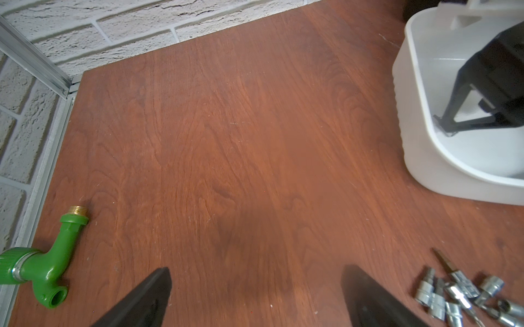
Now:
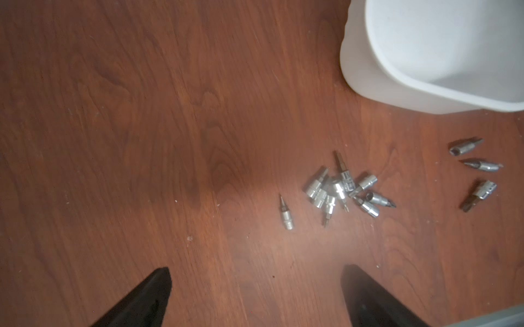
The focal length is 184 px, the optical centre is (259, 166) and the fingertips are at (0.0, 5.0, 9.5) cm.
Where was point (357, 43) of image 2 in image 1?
[426, 155]
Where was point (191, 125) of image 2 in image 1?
[284, 226]
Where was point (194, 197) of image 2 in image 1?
[290, 301]
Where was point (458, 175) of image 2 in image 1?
out of view
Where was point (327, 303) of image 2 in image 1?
out of view
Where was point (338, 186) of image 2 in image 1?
[455, 290]
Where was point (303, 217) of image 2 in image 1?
out of view
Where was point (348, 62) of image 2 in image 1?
[418, 168]
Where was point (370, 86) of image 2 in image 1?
[450, 185]
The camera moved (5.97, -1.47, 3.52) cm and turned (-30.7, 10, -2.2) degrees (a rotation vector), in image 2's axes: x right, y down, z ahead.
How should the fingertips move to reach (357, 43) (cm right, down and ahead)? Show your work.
Match in image 1: (426, 155)
Lens distortion: small
With the camera's turn undone = (426, 155) rotated by (30.7, -10, 2.2) degrees = (399, 58)
Disparity in x = 399 − 357 = 42 px
Pixels from centre = 399 − 259 = 140 px
Depth = (focal length × move right − pixels from centre × move ahead) / disparity = (184 × 5.97 − 140 × 3.52) / 42 = (1098.48 − 492.8) / 42 = 605.68 / 42 = 14.4 cm
Right of the camera ≈ 7.7 cm
Down from the camera ≈ -9.1 cm
From the fingertips = (right, down, depth) − fingertips = (7.7, -9.1, 14.4) − (0.0, 5.0, 9.5) = (7.7, -14.1, 4.9) cm
Between the fingers? no
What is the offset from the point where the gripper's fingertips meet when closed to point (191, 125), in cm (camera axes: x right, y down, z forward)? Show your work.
Match in image 1: (284, 226)
Lens distortion: small
With the camera's turn undone = (284, 226) rotated by (30.7, -10, 2.2) degrees = (250, 125)
Disparity in x = 250 − 191 = 59 px
Pixels from centre = 250 − 259 = -9 px
Depth = (focal length × move right − pixels from centre × move ahead) / disparity = (184 × 5.97 − (-9) × 3.52) / 59 = (1098.48 − (-31.68)) / 59 = 1130.16 / 59 = 19.2 cm
Right of the camera ≈ -7.0 cm
Down from the camera ≈ -4.0 cm
From the fingertips = (right, down, depth) − fingertips = (-7.0, -4.0, 19.2) − (0.0, 5.0, 9.5) = (-7.0, -9.0, 9.7) cm
Between the fingers? no
